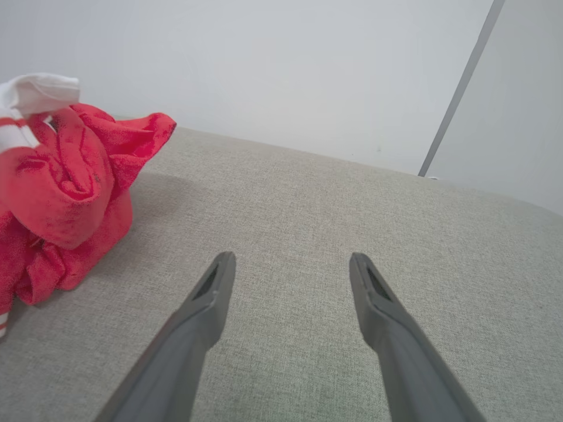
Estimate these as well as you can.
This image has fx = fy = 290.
Is the separation between the bunched garment at (x=60, y=194) and the camera under 30 centimeters? -> yes
Which sits in front relative to the camera, the point at (x=413, y=20) or the point at (x=195, y=169)? -> point at (x=195, y=169)
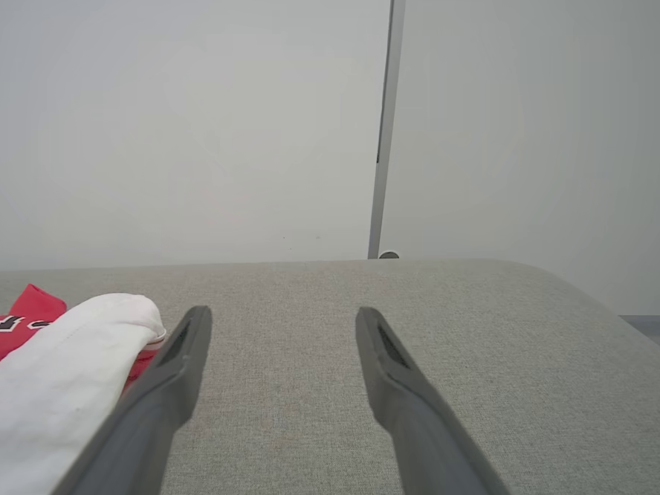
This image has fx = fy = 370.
Is the separation between the point at (x=455, y=162) and the camera under 100 centimeters? -> yes
Which sits in front relative to the camera, the point at (x=33, y=147) or the point at (x=61, y=364)? -> point at (x=61, y=364)
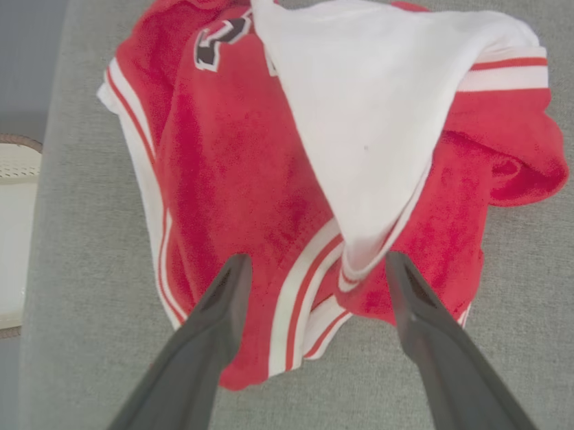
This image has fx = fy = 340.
Is the separation between the red jersey at (x=229, y=161) and the camera under 40 centimeters? -> yes
Which sits in front relative to the camera, the point at (x=152, y=113) or the point at (x=58, y=406)? -> point at (x=152, y=113)
